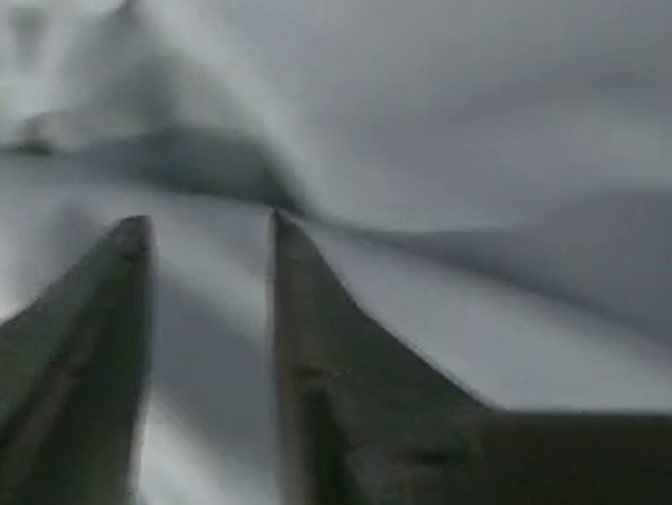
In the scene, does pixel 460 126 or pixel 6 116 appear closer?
pixel 460 126

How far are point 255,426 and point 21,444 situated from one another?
12.1 centimetres

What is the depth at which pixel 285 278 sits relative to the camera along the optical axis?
12.0 centimetres

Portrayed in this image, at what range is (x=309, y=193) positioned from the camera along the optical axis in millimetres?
202

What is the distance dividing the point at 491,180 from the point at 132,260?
82 millimetres

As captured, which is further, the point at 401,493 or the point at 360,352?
the point at 360,352

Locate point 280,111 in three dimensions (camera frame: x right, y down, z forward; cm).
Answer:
(-1.1, -2.8, 19.6)

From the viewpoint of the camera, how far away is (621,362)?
18.7 centimetres

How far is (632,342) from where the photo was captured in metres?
0.188

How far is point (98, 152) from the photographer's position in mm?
214

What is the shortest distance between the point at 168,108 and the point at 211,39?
20 mm

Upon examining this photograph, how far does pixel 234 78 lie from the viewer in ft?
0.640

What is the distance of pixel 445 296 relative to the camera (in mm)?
192

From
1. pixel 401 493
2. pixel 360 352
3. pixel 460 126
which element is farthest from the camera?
pixel 460 126

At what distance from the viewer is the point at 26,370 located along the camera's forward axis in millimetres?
89

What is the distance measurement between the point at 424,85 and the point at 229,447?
76 mm

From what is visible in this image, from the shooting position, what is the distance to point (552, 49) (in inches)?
6.89

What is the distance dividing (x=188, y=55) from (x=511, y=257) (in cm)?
7.4

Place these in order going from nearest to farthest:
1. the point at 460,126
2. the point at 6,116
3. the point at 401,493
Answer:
the point at 401,493, the point at 460,126, the point at 6,116

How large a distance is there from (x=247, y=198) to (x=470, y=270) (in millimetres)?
47

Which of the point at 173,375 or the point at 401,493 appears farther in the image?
the point at 173,375

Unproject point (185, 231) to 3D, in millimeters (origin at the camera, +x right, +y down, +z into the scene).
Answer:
(-29, -4, 196)

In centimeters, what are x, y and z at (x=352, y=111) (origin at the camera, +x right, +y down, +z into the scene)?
(0.3, -2.7, 19.2)
